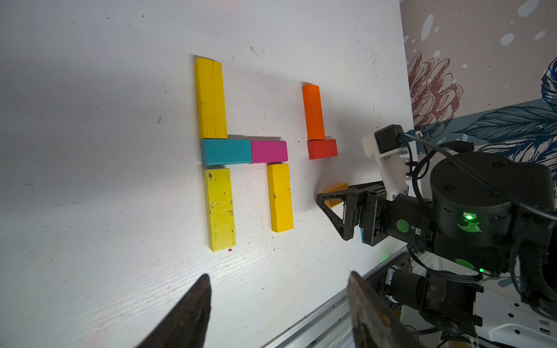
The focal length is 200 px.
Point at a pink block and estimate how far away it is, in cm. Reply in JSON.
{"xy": [267, 151], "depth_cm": 27.0}
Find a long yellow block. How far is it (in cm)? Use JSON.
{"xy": [277, 170], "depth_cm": 27.5}
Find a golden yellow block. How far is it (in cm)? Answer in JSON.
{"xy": [209, 83], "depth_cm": 23.1}
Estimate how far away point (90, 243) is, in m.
0.173
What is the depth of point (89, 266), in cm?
17.2
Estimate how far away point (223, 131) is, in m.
0.236
